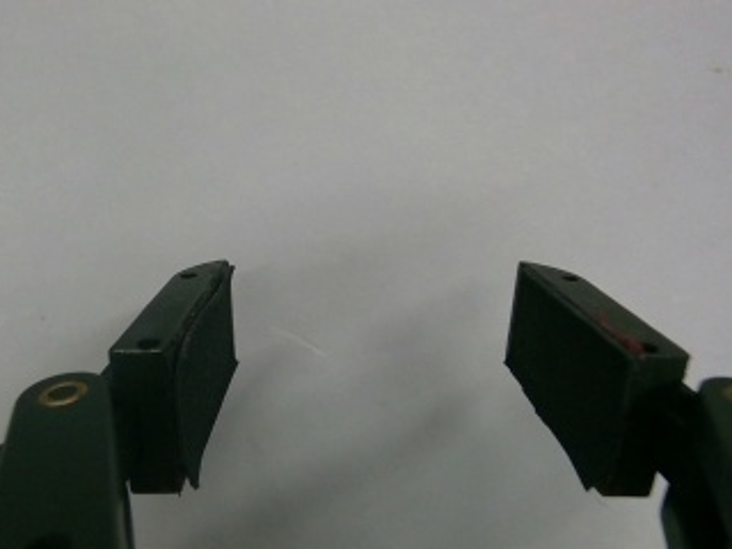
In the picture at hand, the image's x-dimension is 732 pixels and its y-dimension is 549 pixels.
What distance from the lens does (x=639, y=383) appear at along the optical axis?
0.228 feet

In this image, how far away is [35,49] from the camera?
6.09 inches

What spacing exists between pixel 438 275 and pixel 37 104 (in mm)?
133

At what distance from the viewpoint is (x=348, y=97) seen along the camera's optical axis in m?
0.164

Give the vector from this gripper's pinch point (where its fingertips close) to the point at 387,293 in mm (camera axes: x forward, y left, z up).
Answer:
(20, -5, 2)

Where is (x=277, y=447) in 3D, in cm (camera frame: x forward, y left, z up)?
(11.3, 2.0, -4.0)

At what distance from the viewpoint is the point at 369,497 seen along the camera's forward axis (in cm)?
11.1

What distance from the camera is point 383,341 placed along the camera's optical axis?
5.03 inches

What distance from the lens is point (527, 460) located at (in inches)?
4.71

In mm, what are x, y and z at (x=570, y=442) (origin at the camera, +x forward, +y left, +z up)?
(83, -33, -27)

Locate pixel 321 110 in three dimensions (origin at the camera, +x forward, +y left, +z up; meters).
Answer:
(0.160, 0.015, 0.053)

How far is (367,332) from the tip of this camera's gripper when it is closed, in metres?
0.016

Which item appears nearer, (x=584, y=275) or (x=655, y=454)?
(x=655, y=454)

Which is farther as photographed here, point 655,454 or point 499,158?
point 499,158

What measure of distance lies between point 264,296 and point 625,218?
0.111 metres

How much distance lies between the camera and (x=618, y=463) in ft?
0.239

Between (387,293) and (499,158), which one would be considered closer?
(387,293)

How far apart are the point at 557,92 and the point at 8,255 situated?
0.180 m

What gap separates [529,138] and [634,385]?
11.5 centimetres

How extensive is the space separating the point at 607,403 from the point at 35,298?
0.127 meters

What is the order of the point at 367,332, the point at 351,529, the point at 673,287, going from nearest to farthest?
the point at 351,529 → the point at 367,332 → the point at 673,287

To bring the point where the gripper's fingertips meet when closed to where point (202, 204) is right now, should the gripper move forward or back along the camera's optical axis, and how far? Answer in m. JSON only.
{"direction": "forward", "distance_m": 0.024}

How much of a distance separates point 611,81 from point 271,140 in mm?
126

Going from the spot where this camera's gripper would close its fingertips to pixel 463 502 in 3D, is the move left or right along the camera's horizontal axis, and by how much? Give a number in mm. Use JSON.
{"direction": "right", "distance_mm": 22}

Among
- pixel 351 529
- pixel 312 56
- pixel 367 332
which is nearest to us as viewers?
pixel 351 529

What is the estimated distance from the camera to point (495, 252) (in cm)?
14.5

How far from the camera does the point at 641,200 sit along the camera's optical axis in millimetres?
162
